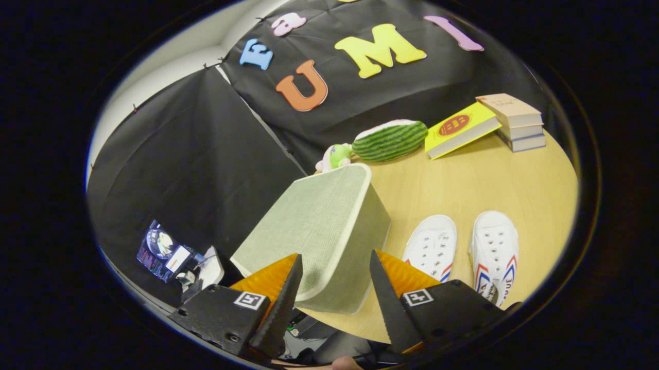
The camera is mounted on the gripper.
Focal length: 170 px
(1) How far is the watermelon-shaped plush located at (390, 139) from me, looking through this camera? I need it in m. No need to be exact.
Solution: 0.51 metres or so.
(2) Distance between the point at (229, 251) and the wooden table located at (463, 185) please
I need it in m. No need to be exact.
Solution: Close to 1.27 metres.
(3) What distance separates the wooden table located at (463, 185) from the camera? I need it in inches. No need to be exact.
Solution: The wooden table located at (463, 185) sits about 12 inches away.
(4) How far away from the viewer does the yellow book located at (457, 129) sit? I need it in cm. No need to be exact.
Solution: Looks like 36 centimetres.
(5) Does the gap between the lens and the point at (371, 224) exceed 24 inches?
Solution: No
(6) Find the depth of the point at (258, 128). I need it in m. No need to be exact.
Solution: 0.98 metres or so.
